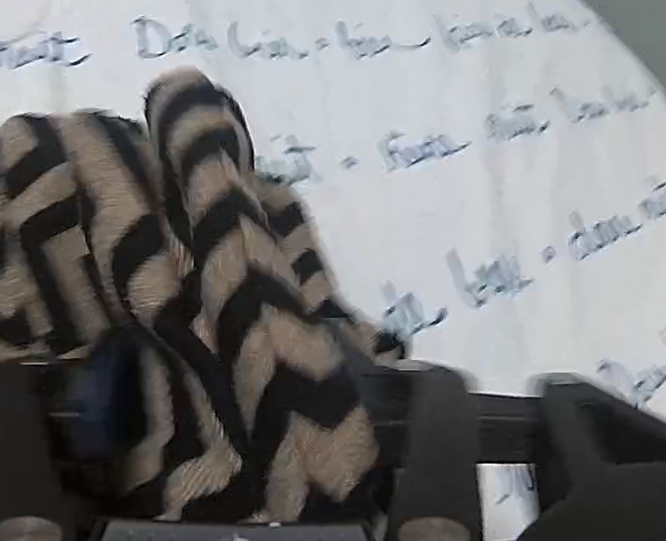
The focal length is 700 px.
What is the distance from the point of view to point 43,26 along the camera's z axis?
0.805ft

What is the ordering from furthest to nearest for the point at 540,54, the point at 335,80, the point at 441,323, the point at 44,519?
1. the point at 540,54
2. the point at 335,80
3. the point at 441,323
4. the point at 44,519

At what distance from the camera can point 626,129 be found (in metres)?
0.35

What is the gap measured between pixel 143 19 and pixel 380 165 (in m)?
0.11

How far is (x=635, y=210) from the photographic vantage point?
1.014 feet

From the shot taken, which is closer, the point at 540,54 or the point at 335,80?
the point at 335,80

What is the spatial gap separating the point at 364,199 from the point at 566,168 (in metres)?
0.11

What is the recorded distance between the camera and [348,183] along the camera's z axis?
25.4 cm

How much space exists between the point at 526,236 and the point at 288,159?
100mm

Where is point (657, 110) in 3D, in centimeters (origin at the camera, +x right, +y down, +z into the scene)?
(19.3, -8.6, 37.0)

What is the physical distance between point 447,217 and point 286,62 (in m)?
0.09

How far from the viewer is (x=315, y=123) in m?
0.27

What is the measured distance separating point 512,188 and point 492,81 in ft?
0.23

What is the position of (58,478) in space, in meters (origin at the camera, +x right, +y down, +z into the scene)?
(-0.029, 0.024, 0.070)

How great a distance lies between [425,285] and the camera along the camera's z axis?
0.24 meters

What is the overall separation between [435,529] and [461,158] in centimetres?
23.1

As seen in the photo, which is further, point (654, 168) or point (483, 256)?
point (654, 168)

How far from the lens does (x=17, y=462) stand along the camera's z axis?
0.236 feet

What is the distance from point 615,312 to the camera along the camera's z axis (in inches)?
10.49

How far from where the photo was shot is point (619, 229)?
0.971ft

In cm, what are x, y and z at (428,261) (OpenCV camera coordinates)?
(3.4, -0.3, 24.7)

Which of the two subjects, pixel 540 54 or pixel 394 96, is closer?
pixel 394 96

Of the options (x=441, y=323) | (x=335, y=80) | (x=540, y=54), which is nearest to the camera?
(x=441, y=323)
